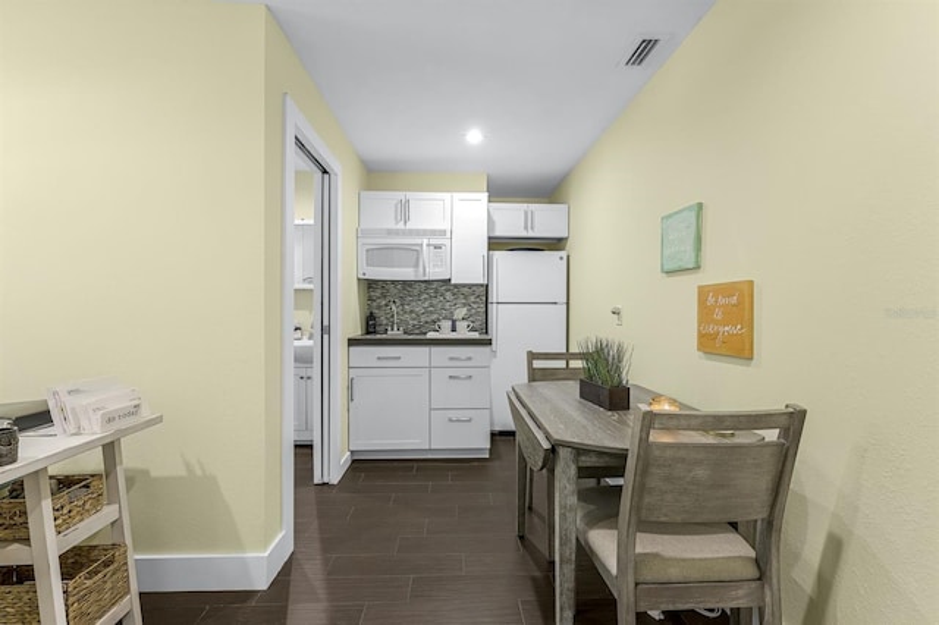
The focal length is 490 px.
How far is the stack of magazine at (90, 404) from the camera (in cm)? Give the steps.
Endpoints: (50, 414), (142, 398)
Real size ≈ 28.2 cm
Apparent size = √((142 - 50)² + (414 - 398)²) = 93 px
Distance from the camera = focal length × real size / apparent size = 490 × 28.2 / 93 = 148.6 cm
